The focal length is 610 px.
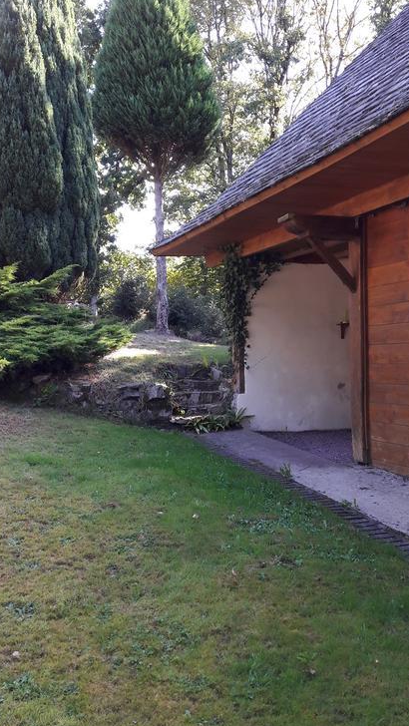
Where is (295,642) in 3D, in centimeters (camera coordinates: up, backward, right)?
(-132, -287, 43)

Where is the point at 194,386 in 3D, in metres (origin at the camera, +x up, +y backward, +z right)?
(-0.37, -9.52, -0.16)

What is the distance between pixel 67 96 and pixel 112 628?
10.5 metres

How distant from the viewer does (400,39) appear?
7371 millimetres

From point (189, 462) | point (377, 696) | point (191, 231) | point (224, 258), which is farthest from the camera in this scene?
point (224, 258)

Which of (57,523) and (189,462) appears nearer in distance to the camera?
(57,523)

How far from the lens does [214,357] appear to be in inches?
417

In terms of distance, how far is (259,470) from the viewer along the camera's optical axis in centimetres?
631

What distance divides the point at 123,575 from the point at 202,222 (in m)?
4.78

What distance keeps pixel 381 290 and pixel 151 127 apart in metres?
9.79

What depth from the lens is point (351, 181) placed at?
5538 mm

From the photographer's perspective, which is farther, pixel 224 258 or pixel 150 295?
pixel 150 295

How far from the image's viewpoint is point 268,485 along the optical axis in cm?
555

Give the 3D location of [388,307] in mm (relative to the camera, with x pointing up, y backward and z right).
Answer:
(556, -6101, 1848)

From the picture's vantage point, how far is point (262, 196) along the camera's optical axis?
5.68 meters

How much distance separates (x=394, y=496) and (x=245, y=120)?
18.7 metres

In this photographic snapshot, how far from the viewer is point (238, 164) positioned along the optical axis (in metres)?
21.9

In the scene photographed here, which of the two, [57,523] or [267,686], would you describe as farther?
[57,523]

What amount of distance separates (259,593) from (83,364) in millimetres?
6201

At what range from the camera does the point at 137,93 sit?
14214 mm

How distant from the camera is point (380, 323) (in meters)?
6.23

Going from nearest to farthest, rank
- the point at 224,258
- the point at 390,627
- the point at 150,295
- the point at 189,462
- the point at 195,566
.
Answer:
the point at 390,627
the point at 195,566
the point at 189,462
the point at 224,258
the point at 150,295

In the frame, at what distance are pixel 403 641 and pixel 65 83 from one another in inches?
440
